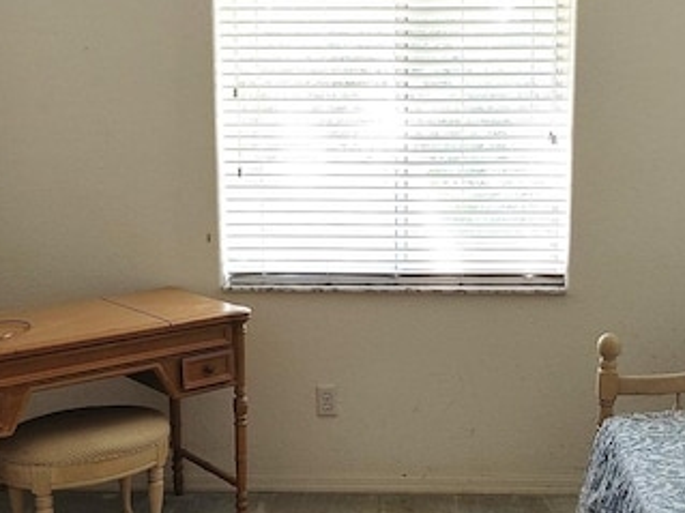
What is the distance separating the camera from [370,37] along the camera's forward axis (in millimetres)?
3032

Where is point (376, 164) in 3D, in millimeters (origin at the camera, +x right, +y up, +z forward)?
(120, 316, 3094)

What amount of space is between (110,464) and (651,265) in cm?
185

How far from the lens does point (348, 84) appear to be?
3060 mm

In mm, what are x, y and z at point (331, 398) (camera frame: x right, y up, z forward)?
(-35, -502, 3209)

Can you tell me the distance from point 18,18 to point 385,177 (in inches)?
52.5

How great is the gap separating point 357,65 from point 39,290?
135 centimetres

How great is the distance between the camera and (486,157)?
3062 mm

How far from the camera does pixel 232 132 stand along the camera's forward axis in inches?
123

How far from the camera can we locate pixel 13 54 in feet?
10.2

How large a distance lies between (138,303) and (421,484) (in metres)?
1.18

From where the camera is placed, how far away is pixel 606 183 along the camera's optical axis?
3.00 metres

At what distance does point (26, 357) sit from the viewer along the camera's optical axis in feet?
8.14

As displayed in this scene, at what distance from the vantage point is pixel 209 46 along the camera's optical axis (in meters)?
3.05

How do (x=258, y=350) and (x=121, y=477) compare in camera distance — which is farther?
(x=258, y=350)

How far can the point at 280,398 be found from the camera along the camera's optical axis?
3228 mm

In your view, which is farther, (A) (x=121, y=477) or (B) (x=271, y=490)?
(B) (x=271, y=490)

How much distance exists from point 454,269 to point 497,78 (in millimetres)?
668

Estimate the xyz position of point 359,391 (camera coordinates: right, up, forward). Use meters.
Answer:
(0.06, -0.48, 3.20)

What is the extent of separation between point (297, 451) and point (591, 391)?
107 centimetres
